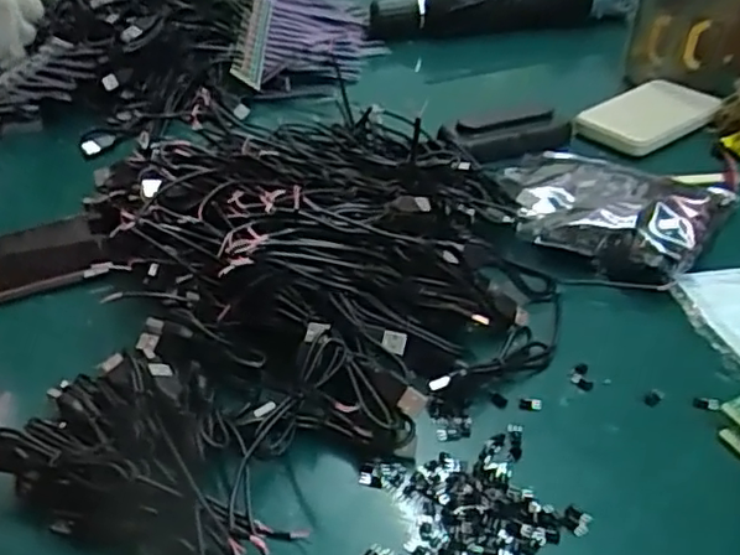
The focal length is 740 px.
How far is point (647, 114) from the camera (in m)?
0.611
